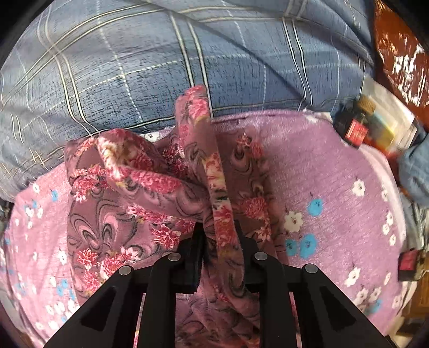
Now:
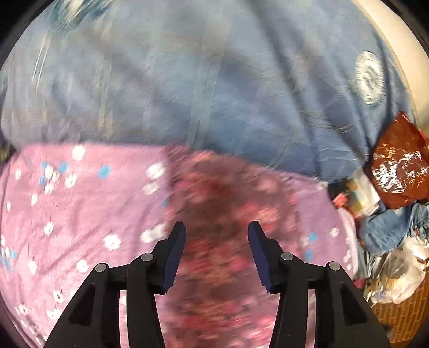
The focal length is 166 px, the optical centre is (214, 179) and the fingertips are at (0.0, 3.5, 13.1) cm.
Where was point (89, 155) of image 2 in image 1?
[41, 187]
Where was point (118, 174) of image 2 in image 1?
[62, 194]
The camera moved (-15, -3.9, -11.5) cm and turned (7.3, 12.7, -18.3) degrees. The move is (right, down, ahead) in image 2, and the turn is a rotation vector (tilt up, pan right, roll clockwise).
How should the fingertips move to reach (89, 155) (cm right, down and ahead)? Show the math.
In image 1: (41, 187)
Lens distortion: too large to triangulate
Depth by eye ≈ 22.2 cm
Right of the camera ≈ -21.4 cm
Down from the camera ≈ -4.0 cm
Offset = (right, down, depth) - fingertips = (-21.4, -4.0, 22.2) - (0.0, 3.5, 13.1) = (-21.4, -7.5, 9.1) cm
Between the fingers? no
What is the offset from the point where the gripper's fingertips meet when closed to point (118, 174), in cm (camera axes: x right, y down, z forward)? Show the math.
In image 1: (62, 194)
Lens distortion: too large to triangulate
Depth by eye ≈ 22.9 cm
Right of the camera ≈ -15.1 cm
Down from the camera ≈ -0.7 cm
Offset = (right, down, depth) - fingertips = (-15.1, -0.7, 22.9) - (0.0, 3.5, 13.1) = (-15.1, -4.2, 9.8) cm
Between the fingers? no
